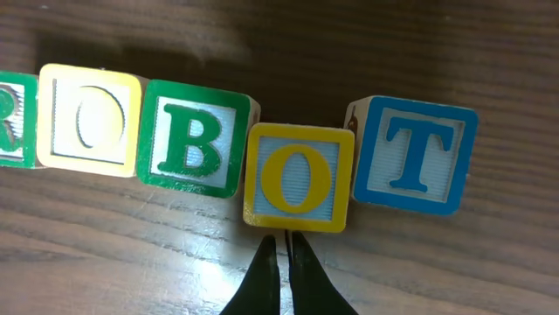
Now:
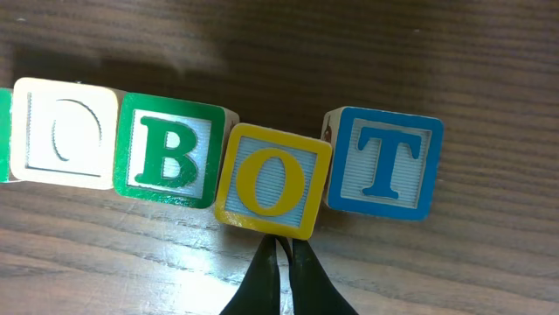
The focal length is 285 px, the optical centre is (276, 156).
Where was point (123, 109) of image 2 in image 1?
[146, 97]
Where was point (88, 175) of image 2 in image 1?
[112, 162]
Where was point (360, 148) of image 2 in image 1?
[388, 139]
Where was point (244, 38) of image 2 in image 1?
[266, 26]
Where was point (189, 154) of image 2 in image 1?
[213, 143]
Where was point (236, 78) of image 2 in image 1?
[257, 67]
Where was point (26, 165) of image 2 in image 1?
[52, 152]
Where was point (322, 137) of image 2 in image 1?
[346, 128]
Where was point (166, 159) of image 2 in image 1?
[189, 148]
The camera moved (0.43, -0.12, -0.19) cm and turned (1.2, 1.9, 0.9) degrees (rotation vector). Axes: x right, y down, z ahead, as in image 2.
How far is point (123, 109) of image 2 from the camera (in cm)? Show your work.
Match in image 1: (146, 97)
Lens distortion: small
Without the rotation = (146, 97) rotated by (-1.2, -1.9, -0.9) degrees = (134, 104)
Parallax in x = 134 - 123 = 11 px
Pixels from centre = 134 - 276 = -142 px
Depth = (focal length * move right - pixels from centre * move ahead) / parallax = (285 * 0.43 - (-142) * (-0.19)) / 11 = (122.55 - 26.98) / 11 = 95.57 / 11 = 8.7 cm
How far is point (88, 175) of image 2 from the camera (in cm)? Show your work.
Match in image 1: (112, 162)
Lens distortion: small
Without the rotation = (112, 162) rotated by (-1.2, -1.9, -0.9) degrees = (99, 171)
Parallax in x = 99 - 88 = 11 px
Pixels from centre = 99 - 276 = -177 px
Depth = (focal length * move right - pixels from centre * move ahead) / parallax = (285 * 0.43 - (-177) * (-0.19)) / 11 = (122.55 - 33.63) / 11 = 88.92 / 11 = 8.1 cm
